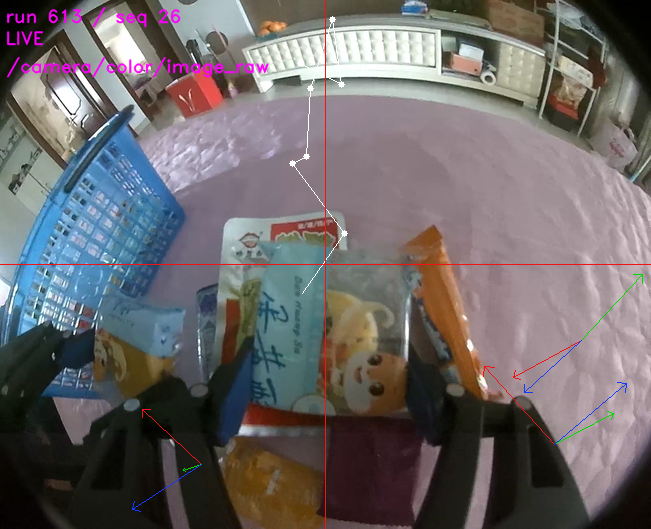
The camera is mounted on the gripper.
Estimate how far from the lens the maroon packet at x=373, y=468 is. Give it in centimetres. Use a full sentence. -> From the viewpoint of this photo, the maroon packet at x=373, y=468 is 10.0 cm away.
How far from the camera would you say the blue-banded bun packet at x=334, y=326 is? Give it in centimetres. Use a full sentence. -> As far as I can tell, the blue-banded bun packet at x=334, y=326 is 10.2 cm from the camera.
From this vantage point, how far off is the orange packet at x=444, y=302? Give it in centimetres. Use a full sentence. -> The distance between the lens and the orange packet at x=444, y=302 is 11.3 cm.
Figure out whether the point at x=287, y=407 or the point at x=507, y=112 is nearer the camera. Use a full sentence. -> From the camera's viewpoint, the closer of the point at x=507, y=112 and the point at x=287, y=407 is the point at x=287, y=407.
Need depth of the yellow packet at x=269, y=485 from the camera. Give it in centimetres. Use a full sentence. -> The distance from the camera to the yellow packet at x=269, y=485 comes out to 10.8 cm.
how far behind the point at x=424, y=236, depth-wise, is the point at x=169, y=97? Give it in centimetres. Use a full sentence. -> The distance from the camera to the point at x=169, y=97 exceeds that to the point at x=424, y=236 by 216.8 cm.
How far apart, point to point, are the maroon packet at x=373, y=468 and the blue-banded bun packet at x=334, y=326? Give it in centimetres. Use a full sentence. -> A straight line from the maroon packet at x=373, y=468 to the blue-banded bun packet at x=334, y=326 would be 8.2 cm long.
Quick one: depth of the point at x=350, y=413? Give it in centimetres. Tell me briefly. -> The point at x=350, y=413 is at a depth of 9.0 cm.
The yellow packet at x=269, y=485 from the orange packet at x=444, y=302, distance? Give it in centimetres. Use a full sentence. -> Measured in 3D, the distance from the yellow packet at x=269, y=485 to the orange packet at x=444, y=302 is 14.6 cm.
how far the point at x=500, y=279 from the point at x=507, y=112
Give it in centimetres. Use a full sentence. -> The point at x=500, y=279 and the point at x=507, y=112 are 135.0 cm apart.
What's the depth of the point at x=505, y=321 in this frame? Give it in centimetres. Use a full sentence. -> In camera coordinates, the point at x=505, y=321 has a depth of 12.1 cm.
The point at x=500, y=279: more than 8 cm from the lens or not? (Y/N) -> Y
